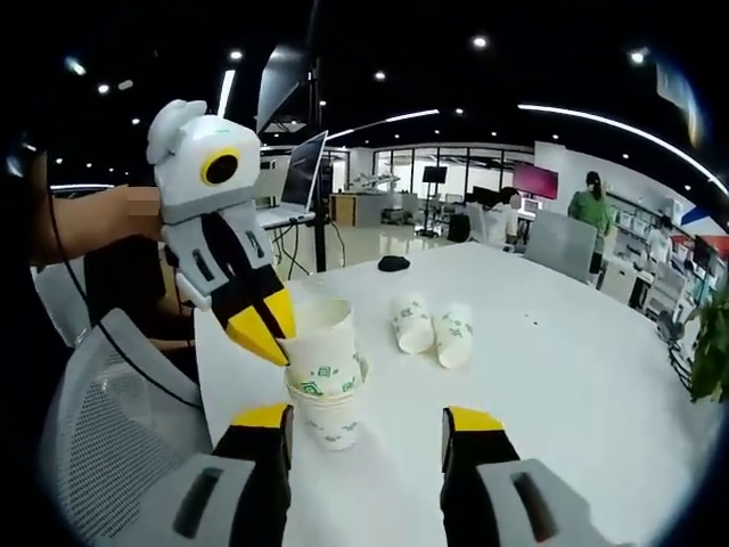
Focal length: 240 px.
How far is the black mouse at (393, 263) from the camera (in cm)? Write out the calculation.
Physical size: about 9.2 cm
Endpoints: (378, 263), (409, 263)
Apparent size = 409 - 378 = 31 px
Depth = focal length * physical size / apparent size = 240 * 9.2 / 31 = 71.2 cm
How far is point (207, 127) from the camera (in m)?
0.097
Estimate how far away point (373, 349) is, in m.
0.372
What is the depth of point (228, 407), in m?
0.244
